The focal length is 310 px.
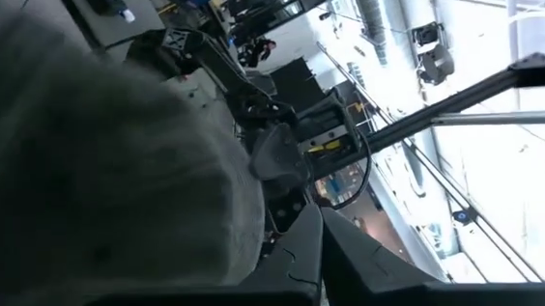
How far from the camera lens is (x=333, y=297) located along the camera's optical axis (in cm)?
8.1

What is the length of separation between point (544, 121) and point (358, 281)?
615 mm

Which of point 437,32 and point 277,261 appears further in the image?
point 437,32

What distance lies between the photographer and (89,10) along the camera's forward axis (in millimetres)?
928

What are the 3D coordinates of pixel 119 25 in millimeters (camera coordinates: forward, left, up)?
(1022, 487, 406)

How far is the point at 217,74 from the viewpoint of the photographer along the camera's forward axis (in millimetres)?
485

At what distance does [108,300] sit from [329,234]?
5.8cm

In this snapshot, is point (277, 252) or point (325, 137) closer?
point (277, 252)

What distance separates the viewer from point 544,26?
77.57 inches

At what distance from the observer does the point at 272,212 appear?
34.3 centimetres

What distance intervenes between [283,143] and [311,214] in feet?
0.704

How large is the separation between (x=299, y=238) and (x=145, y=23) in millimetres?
1315

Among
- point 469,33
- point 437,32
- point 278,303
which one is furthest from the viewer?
point 437,32

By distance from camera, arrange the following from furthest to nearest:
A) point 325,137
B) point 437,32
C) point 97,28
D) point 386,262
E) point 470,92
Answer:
point 437,32
point 97,28
point 470,92
point 325,137
point 386,262

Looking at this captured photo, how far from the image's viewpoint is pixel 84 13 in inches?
35.70

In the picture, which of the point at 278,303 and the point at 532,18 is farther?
the point at 532,18

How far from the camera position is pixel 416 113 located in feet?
2.099

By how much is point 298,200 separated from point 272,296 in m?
0.311

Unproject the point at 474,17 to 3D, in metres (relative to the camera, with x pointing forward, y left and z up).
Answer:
(2.570, -1.707, 1.140)

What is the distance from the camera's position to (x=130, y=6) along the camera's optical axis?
113.8 cm

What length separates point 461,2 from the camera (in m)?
2.669

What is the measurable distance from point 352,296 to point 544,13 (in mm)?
2665

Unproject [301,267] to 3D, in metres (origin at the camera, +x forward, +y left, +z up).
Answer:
(0.063, -0.006, -0.024)
